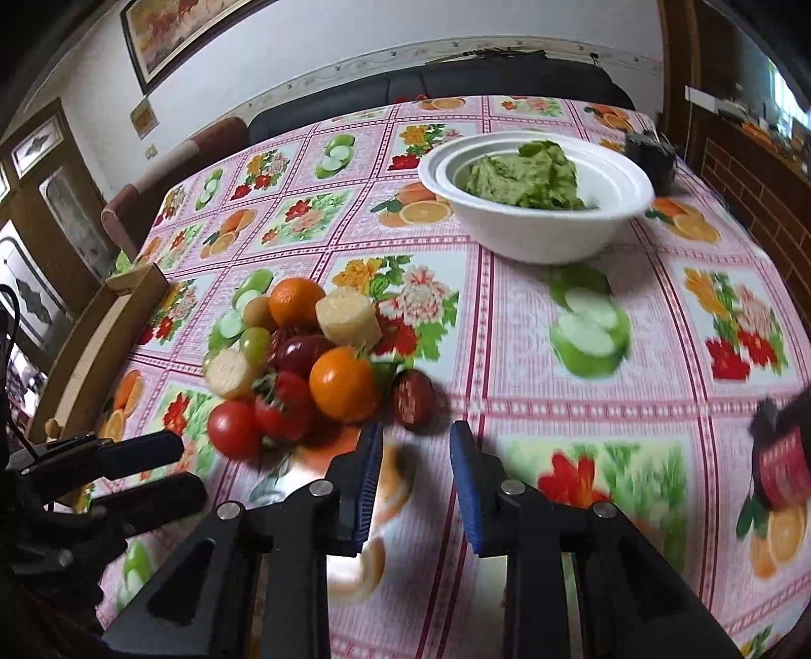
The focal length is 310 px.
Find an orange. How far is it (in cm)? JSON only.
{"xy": [343, 383], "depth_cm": 13.0}
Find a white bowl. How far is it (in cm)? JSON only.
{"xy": [538, 239], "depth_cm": 14.8}
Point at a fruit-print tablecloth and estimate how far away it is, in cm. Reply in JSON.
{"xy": [558, 406], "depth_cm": 13.2}
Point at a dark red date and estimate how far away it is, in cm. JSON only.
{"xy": [413, 398], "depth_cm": 13.3}
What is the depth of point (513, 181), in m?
0.166
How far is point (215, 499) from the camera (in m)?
0.134
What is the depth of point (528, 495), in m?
0.071
